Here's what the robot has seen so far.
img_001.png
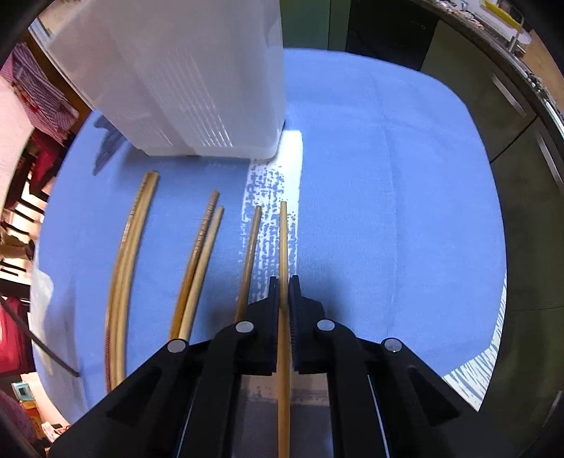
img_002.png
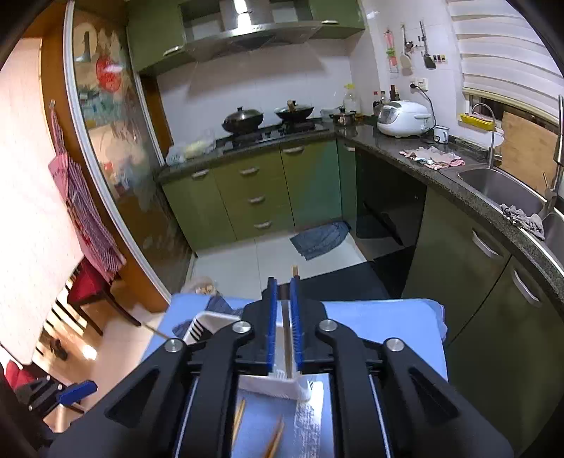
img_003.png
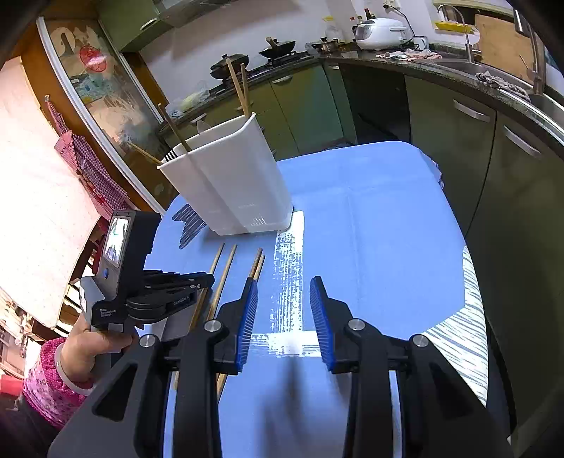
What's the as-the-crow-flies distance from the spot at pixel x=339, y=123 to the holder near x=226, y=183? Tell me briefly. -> Roughly 161 cm in a straight line.
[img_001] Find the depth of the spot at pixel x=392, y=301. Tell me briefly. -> Maybe 12 cm.
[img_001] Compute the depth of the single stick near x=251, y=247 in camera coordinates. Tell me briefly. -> It's about 14 cm away.
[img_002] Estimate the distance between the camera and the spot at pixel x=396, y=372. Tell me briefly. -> Somewhere near 5 cm.
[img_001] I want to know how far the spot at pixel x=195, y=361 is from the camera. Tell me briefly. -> The camera is 6 cm from the spot at pixel x=195, y=361.
